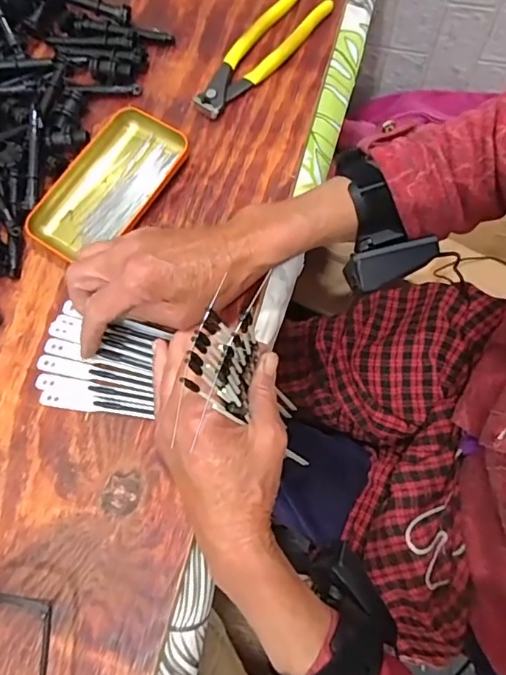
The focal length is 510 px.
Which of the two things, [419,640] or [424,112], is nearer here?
[419,640]

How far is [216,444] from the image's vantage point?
314mm

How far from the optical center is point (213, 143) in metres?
0.445

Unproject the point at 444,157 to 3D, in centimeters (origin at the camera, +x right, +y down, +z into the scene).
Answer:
(13.1, -12.3, 33.8)

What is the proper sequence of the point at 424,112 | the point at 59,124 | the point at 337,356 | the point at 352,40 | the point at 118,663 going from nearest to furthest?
the point at 118,663 → the point at 59,124 → the point at 352,40 → the point at 337,356 → the point at 424,112

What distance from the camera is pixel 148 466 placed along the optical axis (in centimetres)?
37.4

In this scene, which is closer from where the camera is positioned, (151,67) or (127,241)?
(127,241)

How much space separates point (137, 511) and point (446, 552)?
30.1cm

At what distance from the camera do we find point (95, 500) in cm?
37.1

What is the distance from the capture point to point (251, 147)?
439mm

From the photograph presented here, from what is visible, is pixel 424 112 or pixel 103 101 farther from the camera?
pixel 424 112

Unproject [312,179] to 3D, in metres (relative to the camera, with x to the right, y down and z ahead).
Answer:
(0.054, -0.143, 0.448)

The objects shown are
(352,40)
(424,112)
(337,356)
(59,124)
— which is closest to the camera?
(59,124)

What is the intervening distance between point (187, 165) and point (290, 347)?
265 mm

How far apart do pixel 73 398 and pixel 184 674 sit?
0.203 metres

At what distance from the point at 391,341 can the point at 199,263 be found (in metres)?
0.279

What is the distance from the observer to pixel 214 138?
0.447 m

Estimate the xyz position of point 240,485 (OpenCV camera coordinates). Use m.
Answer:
(-0.007, 0.089, 0.315)

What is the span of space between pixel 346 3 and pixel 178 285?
37.0cm

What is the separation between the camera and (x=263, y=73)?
0.447 meters

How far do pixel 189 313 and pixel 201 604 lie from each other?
0.204 m

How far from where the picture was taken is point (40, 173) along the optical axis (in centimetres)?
43.4

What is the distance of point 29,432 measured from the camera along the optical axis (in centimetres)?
38.8
